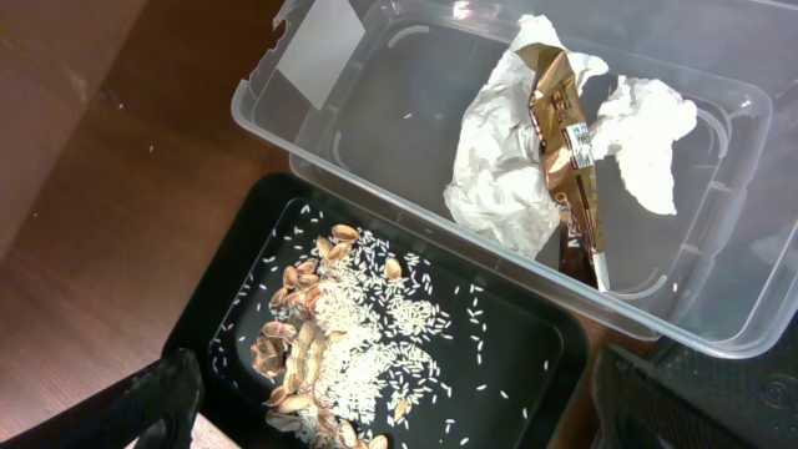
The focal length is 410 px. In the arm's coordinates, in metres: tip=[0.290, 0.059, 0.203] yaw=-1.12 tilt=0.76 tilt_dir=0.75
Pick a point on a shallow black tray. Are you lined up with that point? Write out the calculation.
Shallow black tray: at (536, 348)
Spot straight below the gripper: (476, 346)
Gap right in the picture ~ 0.042 m
Gap up in the picture ~ -0.001 m
Picture right, in the arm's axes = (cos(yaw), sin(yaw)) = (cos(-1.12), sin(-1.12)) = (0.436, -0.900)
Picture up, in the arm's axes = (-sin(yaw), cos(yaw)) = (0.900, 0.436)
Move = gap right * picture right + gap up * picture up = 0.042 * (0.436, -0.900) + (-0.001) * (0.900, 0.436) = (0.017, -0.038) m
Target = tip + move = (0.290, 0.059) + (0.017, -0.038) = (0.307, 0.021) m
Distance to move = sqrt(0.017**2 + (-0.038)**2) = 0.042 m
Lined up (within 0.02 m)? 0.042 >= 0.02, so no
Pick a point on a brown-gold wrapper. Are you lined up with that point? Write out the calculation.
Brown-gold wrapper: at (555, 110)
Spot straight below the gripper: (476, 346)
Gap right in the picture ~ 0.063 m
Gap up in the picture ~ 0.154 m
Picture right, in the arm's axes = (cos(yaw), sin(yaw)) = (cos(-1.12), sin(-1.12)) = (0.436, -0.900)
Picture up, in the arm's axes = (-sin(yaw), cos(yaw)) = (0.900, 0.436)
Move = gap right * picture right + gap up * picture up = 0.063 * (0.436, -0.900) + 0.154 * (0.900, 0.436) = (0.166, 0.010) m
Target = tip + move = (0.290, 0.059) + (0.166, 0.010) = (0.456, 0.069) m
Distance to move = sqrt(0.166**2 + 0.010**2) = 0.166 m
Lined up (within 0.02 m)? 0.166 >= 0.02, so no
